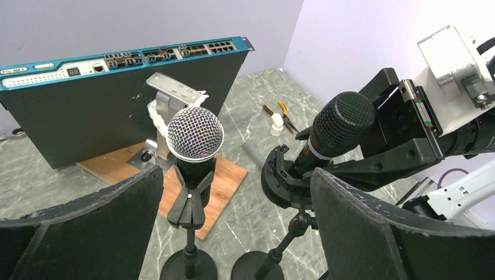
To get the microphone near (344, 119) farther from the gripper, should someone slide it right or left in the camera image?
Right
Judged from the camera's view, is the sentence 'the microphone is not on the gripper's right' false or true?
False
